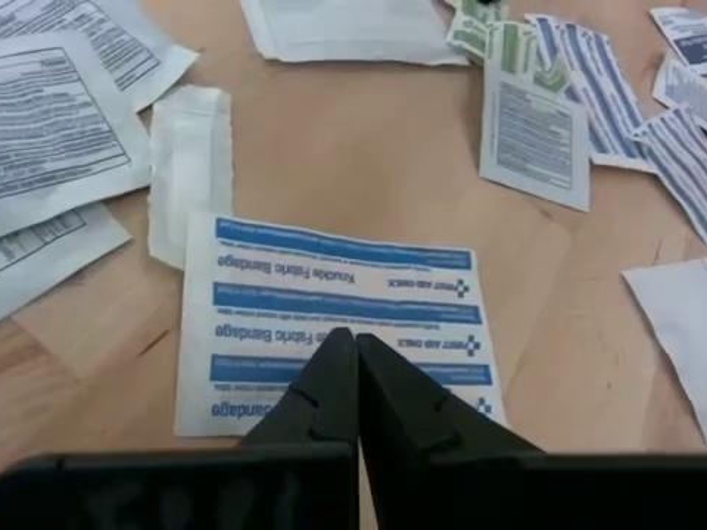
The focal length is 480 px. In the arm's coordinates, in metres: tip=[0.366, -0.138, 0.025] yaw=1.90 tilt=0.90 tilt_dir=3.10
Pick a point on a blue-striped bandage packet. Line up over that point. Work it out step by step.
Blue-striped bandage packet: pixel (335, 315)
Where the gripper would land: (335, 366)
Gap right in the picture ≈ -0.001 m
Gap up in the picture ≈ 0.013 m
Picture right, in the arm's axes = (cos(yaw), sin(yaw)) = (cos(1.90), sin(1.90)) = (-0.323, 0.946)
Picture up, in the arm's axes = (-sin(yaw), cos(yaw)) = (-0.946, -0.323)
Move = gap right · picture right + gap up · picture up = -0.001 · (-0.323, 0.946) + 0.013 · (-0.946, -0.323) = (-0.012, -0.005) m
Goal = tip + move = (0.366, -0.138) + (-0.012, -0.005) = (0.354, -0.143) m
Length of the move = √((-0.012)² + (-0.005)²) = 0.013 m
Lined up before the move (within 0.02 m)? 0.013 < 0.02, so yes
